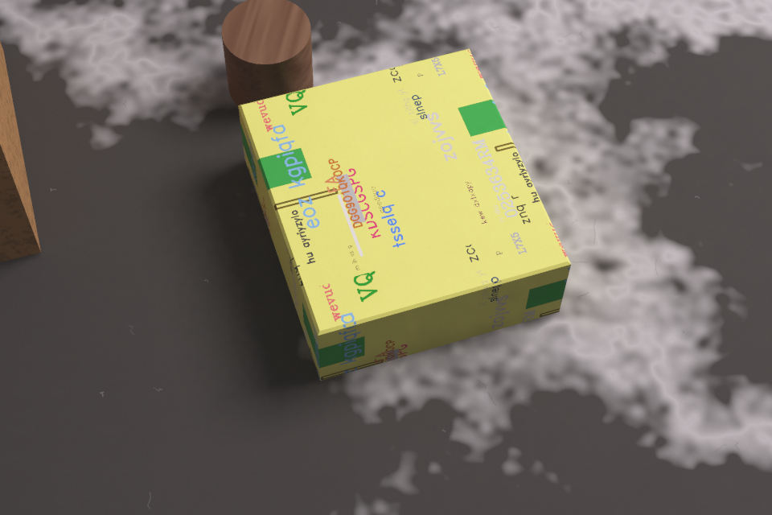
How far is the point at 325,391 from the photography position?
39.3cm

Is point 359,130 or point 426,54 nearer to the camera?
point 359,130

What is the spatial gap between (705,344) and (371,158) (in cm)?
11.4

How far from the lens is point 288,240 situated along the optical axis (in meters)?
0.386

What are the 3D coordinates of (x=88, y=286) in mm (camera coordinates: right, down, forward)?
(-90, 9, 410)

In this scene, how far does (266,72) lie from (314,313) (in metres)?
0.093

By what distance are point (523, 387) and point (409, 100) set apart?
94mm

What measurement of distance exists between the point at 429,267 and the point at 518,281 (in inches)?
1.01

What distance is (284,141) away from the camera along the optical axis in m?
0.405

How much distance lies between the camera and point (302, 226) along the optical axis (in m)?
0.389

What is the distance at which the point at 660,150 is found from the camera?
1.447ft

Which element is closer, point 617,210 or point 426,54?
point 617,210

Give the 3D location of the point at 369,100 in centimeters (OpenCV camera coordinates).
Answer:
(-0.5, -4.8, 41.3)

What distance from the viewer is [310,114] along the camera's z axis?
0.410m

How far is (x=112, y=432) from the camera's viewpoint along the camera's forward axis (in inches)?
15.16

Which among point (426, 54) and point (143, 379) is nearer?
point (143, 379)

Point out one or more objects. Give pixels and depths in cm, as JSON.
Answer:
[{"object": "cylinder", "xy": [267, 50], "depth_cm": 42.6}]

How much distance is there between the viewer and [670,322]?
0.407 metres
